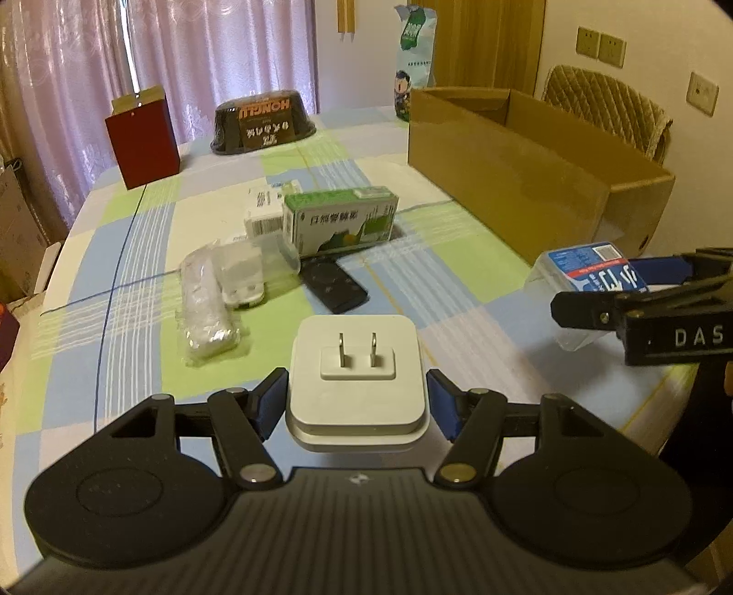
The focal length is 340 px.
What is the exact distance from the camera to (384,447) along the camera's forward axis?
11.9cm

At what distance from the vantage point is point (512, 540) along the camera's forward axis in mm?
40

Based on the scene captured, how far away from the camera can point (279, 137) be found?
1.905ft

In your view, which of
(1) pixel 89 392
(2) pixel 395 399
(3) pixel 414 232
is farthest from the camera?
(3) pixel 414 232

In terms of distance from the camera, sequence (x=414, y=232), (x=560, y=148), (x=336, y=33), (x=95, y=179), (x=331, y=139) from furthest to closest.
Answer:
(x=95, y=179) → (x=336, y=33) → (x=331, y=139) → (x=560, y=148) → (x=414, y=232)

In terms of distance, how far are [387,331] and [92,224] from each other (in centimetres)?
53.6

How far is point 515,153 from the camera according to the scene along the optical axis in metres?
0.303

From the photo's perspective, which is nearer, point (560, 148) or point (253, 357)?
point (253, 357)

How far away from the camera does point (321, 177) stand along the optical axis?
487mm

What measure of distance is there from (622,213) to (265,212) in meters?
0.361

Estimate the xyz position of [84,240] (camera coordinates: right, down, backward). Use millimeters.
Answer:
(-422, -80, -394)

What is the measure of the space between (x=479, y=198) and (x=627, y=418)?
0.974ft

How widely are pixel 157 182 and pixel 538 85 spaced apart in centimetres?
112.1

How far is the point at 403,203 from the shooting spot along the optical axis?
1.420ft

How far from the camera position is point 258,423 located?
0.097 meters

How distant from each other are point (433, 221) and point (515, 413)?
341mm

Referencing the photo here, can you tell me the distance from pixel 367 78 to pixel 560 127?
2.409 feet

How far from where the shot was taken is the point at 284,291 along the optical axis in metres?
0.320

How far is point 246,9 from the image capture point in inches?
39.85

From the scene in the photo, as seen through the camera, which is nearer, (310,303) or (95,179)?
(310,303)

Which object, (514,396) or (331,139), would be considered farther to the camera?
(331,139)

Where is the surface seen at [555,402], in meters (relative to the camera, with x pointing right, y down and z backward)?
(0.057, 0.032, -0.083)

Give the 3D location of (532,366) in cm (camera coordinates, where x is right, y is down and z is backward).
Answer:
(14.4, 6.2, -25.5)
